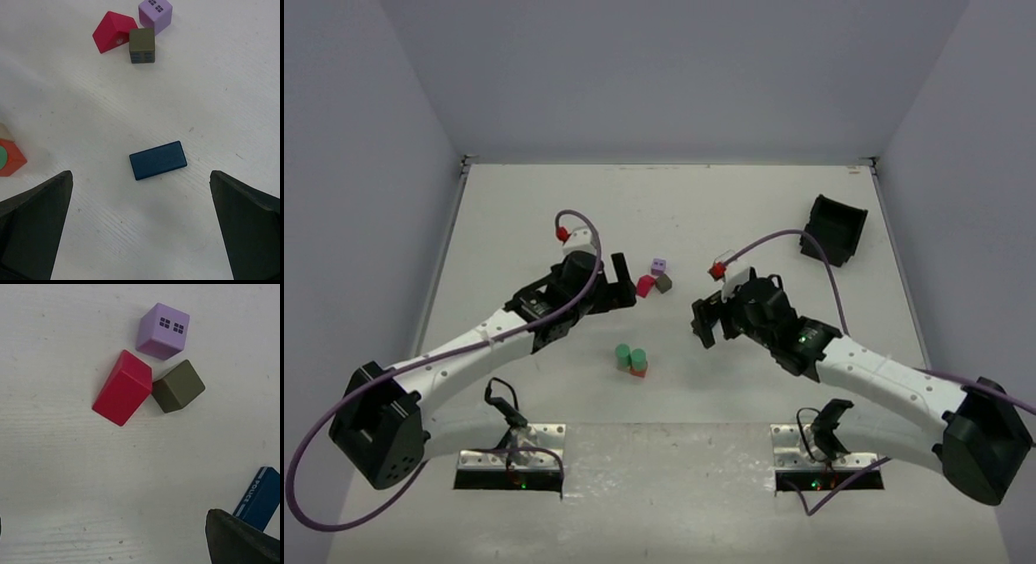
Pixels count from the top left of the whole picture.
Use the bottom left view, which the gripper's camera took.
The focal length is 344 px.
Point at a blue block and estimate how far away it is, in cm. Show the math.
Pixel: (262, 496)
Edge pixels: (247, 488), (277, 506)
Apparent span = √((277 − 247)² + (506 − 488)²) = 35 px
Real span ≈ 3.2 cm
Distance from the camera = focal length × real span ÷ apparent span = 344 × 3.2 ÷ 35 = 31.5 cm
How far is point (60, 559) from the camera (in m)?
0.267
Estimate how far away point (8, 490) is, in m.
0.252
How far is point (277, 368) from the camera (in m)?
0.337
